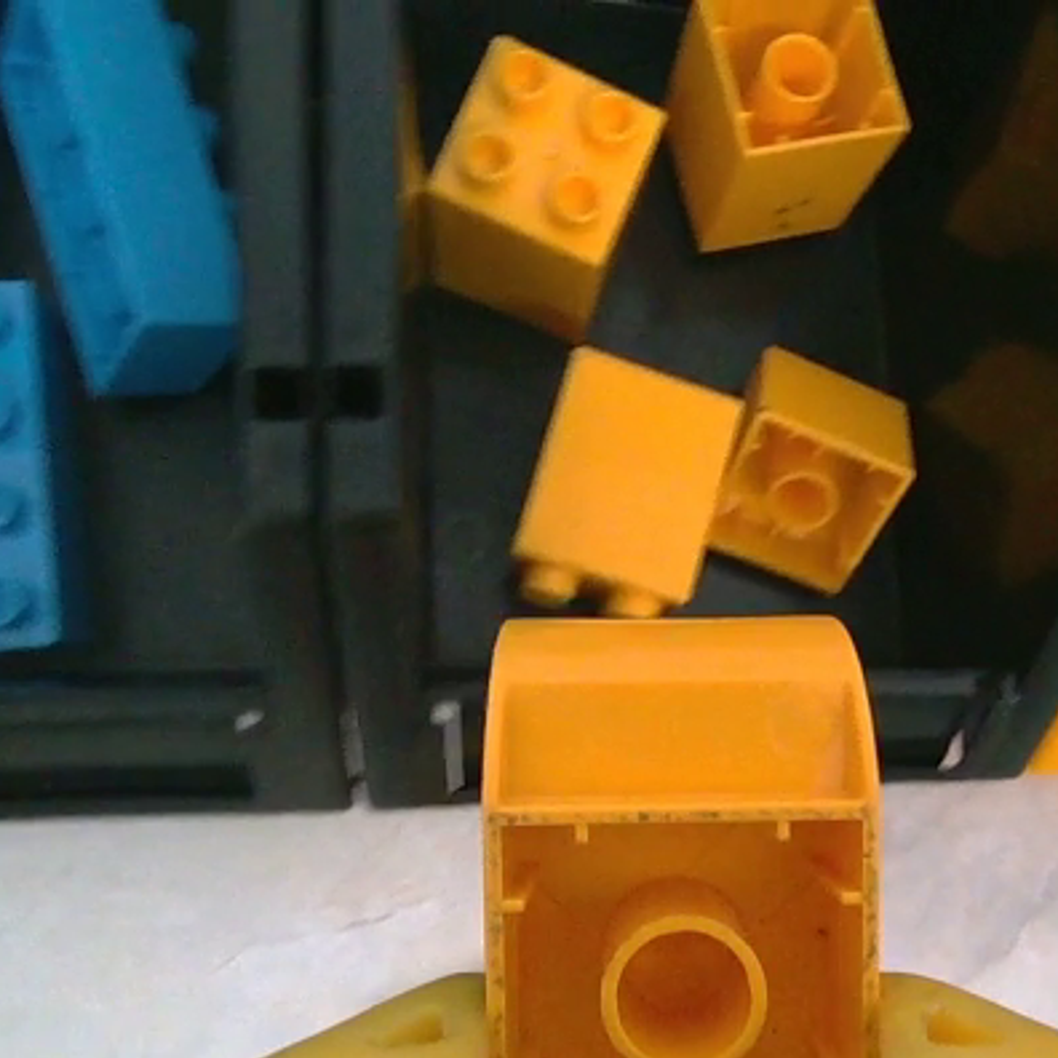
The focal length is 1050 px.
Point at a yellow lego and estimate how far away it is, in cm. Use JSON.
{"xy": [546, 153], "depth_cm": 17.7}
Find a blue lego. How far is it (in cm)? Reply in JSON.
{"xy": [108, 126], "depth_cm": 17.0}
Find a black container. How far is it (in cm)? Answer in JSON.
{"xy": [196, 701], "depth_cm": 15.8}
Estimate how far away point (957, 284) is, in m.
0.197
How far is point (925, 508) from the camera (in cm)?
21.1
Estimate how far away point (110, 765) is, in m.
0.163
